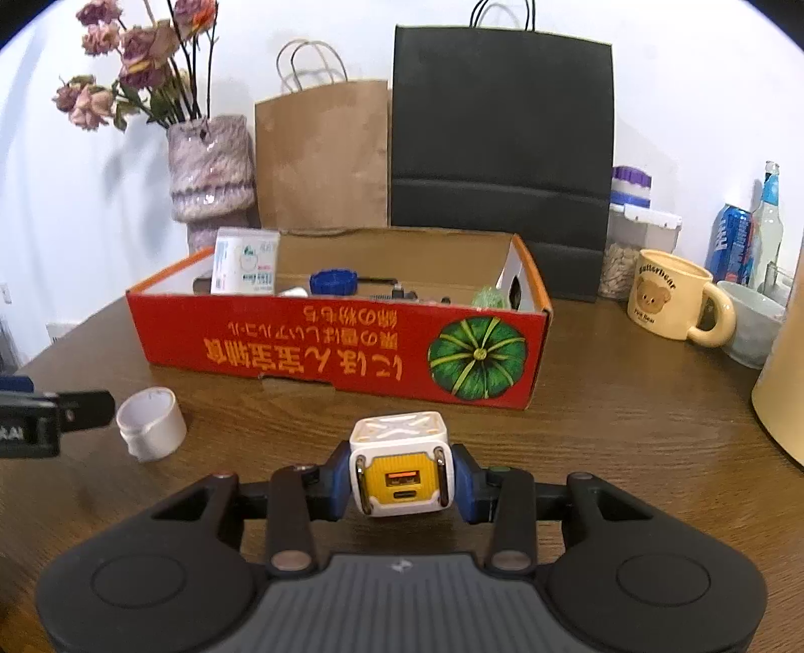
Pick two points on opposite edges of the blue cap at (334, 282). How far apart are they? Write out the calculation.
True span: about 5.3 cm
Endpoints: (309, 282), (357, 282)
Apparent span = 357 - 309 = 48 px
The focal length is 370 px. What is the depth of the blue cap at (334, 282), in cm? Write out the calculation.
Distance = focal length * true span / apparent span = 370 * 5.3 / 48 = 40.9 cm
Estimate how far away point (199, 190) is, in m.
0.413
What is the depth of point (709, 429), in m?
0.209
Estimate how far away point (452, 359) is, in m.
0.224
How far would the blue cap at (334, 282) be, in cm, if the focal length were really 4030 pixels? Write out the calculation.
Distance = focal length * true span / apparent span = 4030 * 5.3 / 48 = 445.0 cm
